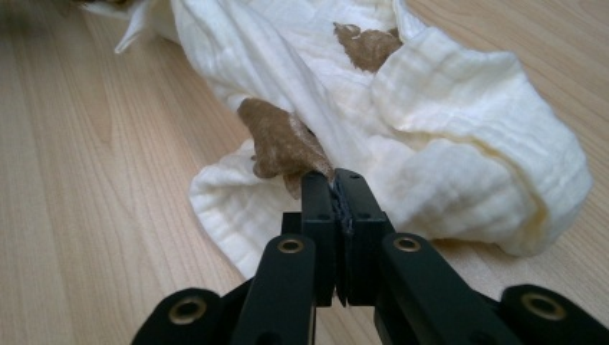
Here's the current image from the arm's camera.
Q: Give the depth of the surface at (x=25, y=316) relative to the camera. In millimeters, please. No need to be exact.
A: Maybe 136 mm.
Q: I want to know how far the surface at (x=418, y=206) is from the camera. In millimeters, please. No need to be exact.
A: The surface at (x=418, y=206) sits about 99 mm away.
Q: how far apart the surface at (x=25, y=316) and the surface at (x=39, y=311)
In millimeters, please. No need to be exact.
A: It's about 6 mm.
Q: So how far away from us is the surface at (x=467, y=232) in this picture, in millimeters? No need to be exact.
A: It's roughly 104 mm from the lens.
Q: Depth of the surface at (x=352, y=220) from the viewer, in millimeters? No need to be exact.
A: The camera is 75 mm from the surface at (x=352, y=220).
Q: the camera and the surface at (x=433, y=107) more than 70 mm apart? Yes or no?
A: Yes.
